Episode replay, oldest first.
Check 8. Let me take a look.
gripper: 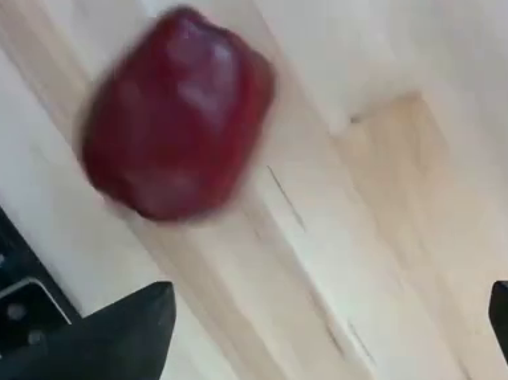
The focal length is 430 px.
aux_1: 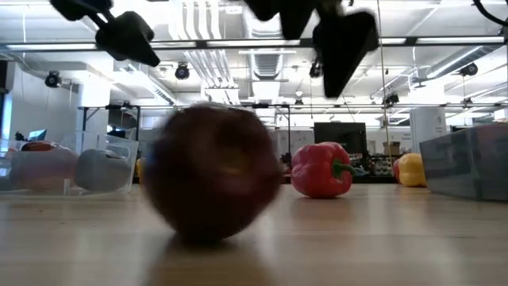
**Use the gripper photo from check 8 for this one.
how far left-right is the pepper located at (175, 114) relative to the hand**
57mm to the left

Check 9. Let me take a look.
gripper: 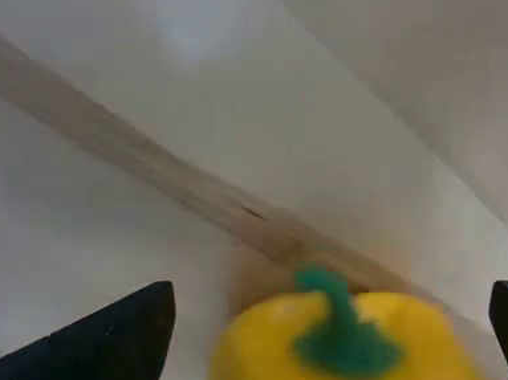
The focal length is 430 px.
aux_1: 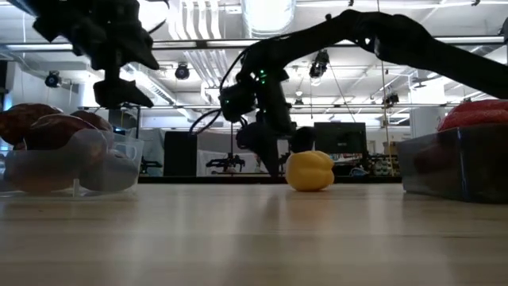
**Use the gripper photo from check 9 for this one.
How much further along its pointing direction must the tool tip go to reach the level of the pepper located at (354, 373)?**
Approx. 7mm

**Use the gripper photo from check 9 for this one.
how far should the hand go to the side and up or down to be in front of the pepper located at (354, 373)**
4mm to the right, then 25mm down

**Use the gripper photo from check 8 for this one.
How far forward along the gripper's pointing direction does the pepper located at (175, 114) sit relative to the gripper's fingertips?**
Approx. 65mm

